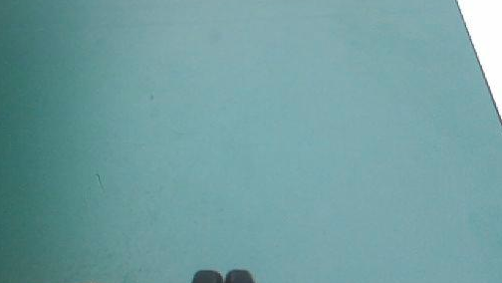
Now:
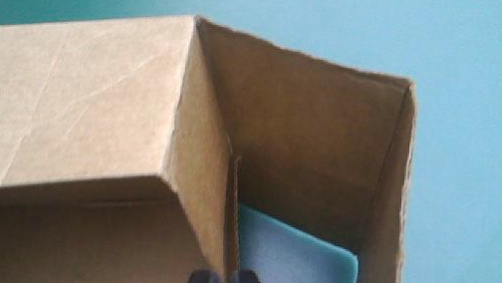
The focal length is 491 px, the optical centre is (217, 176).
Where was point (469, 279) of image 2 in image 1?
out of view
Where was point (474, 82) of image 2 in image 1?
[398, 245]
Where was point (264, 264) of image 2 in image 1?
out of view
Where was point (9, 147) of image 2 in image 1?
out of view
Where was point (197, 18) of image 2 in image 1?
out of view
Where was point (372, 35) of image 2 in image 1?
[294, 191]
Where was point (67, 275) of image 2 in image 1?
out of view
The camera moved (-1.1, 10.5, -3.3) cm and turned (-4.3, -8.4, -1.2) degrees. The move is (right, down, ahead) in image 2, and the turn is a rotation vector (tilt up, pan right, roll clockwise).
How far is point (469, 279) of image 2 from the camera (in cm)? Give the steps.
Same point in image 1: out of view, so can't triangulate
Depth ≈ 34.5 cm
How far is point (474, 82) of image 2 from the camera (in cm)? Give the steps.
Same point in image 1: (398, 245)
Lens distortion: small
Corrected for the turn = (398, 245) rotated by (4.3, 8.4, 1.2) degrees = (482, 216)
Shift in y = 216 - 82 = 134 px
Pixels from centre = 216 - 176 = 40 px
Depth = (focal length · move down - pixels from centre · move ahead) / shift = (491 · 10.5 - 40 · (-3.3)) / 134 = (5155.5 - (-132)) / 134 = 5287.5 / 134 = 39.5 cm
